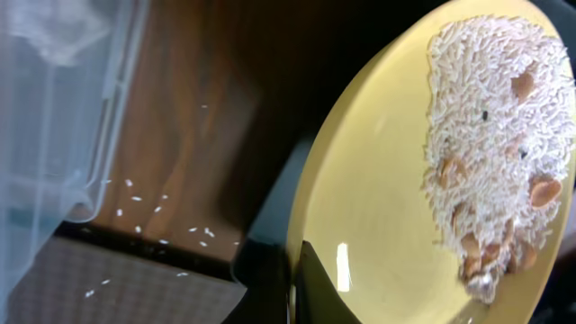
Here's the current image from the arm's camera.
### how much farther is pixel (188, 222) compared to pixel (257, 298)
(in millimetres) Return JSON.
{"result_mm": 187}

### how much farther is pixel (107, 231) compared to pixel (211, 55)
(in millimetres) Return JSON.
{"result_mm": 69}

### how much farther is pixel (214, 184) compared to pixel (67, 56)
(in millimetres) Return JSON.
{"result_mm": 60}

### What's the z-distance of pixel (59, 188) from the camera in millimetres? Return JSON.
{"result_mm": 218}

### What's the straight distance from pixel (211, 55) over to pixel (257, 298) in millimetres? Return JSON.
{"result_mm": 156}

